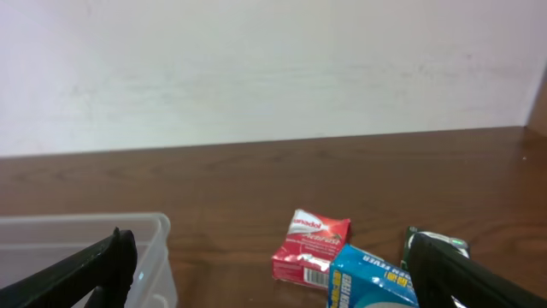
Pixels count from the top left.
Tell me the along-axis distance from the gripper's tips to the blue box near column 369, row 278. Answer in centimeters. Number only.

5.6

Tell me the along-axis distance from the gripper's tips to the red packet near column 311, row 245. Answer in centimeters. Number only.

15.4

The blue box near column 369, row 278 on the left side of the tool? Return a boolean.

false

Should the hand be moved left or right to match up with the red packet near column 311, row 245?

right

